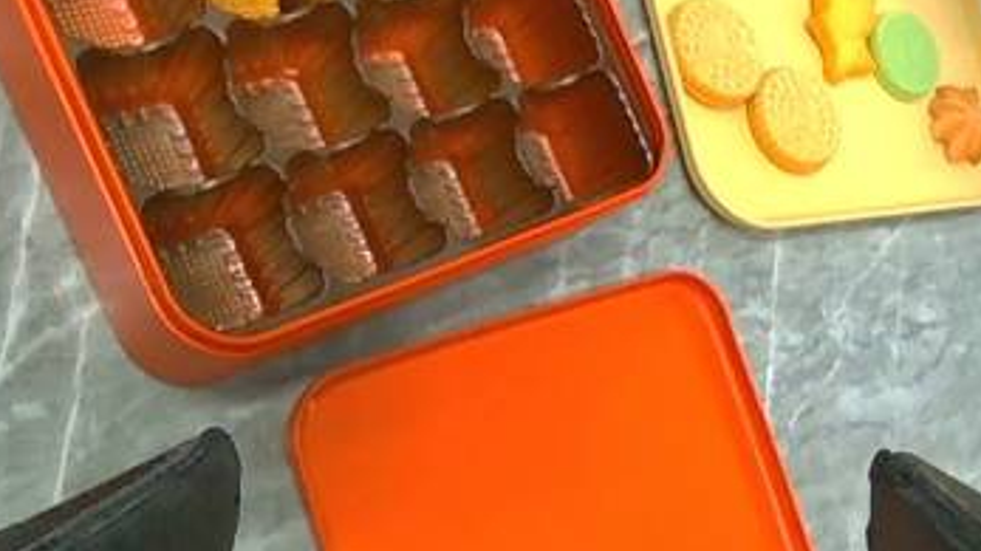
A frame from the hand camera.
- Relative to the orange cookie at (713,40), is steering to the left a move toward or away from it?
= away from
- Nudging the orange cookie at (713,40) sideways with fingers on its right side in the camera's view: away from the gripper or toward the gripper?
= toward the gripper
